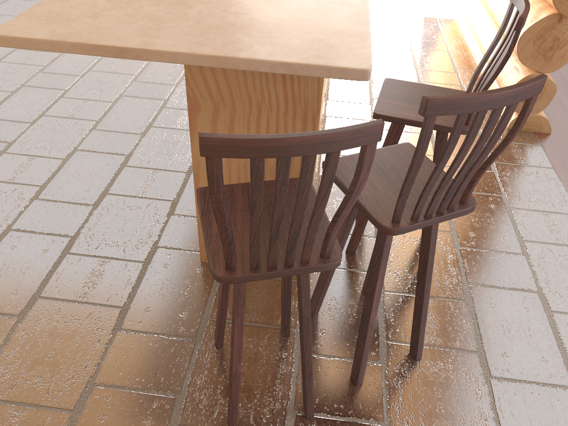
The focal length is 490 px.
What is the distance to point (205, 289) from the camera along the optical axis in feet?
7.93

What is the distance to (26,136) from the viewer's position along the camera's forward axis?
134 inches

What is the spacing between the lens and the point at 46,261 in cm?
250

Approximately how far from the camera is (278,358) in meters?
2.13

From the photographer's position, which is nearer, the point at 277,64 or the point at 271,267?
the point at 271,267

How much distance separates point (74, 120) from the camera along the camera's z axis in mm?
3600

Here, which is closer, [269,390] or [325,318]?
[269,390]

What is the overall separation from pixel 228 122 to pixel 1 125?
7.65 feet

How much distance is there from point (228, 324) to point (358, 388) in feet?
2.10

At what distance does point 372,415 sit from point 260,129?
1.23 metres

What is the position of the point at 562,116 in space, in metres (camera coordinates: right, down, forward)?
(2.28, -0.79, 4.03)

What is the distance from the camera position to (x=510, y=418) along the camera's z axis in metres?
1.97

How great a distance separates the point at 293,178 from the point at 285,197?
568 millimetres

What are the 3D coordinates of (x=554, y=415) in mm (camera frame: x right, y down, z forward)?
(1094, 818, 1990)

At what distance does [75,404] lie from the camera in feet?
6.32

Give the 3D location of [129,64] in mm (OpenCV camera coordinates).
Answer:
(-1385, -1335, 4411)

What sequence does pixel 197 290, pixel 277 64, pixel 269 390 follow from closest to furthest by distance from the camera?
pixel 277 64, pixel 269 390, pixel 197 290

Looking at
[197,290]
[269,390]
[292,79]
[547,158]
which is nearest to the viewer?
[292,79]

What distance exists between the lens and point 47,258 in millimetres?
2522

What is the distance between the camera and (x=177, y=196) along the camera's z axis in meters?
2.97

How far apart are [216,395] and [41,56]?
3.78m

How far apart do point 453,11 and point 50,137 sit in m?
4.92

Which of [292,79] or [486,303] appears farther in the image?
[486,303]
